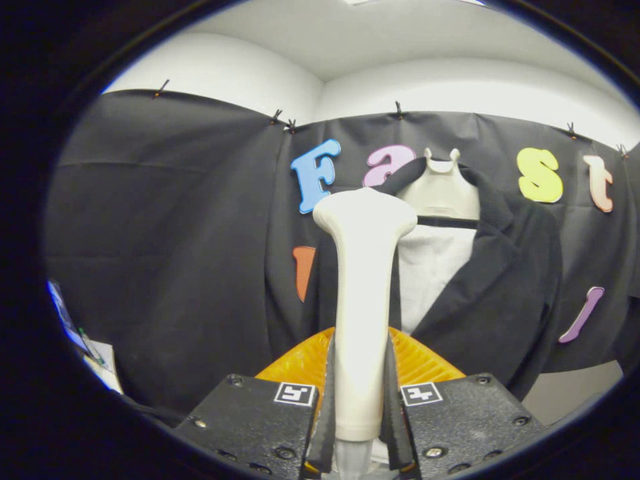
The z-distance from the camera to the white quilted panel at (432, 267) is 26.3 cm.
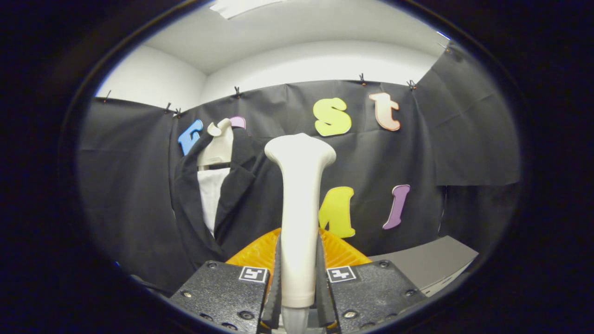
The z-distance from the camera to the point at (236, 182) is 27.9 cm.
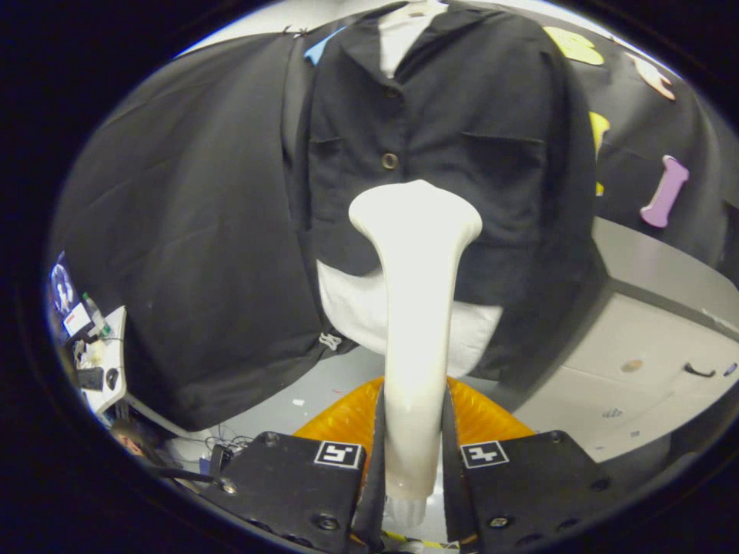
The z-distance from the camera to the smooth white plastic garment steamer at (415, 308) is 13.0 cm.
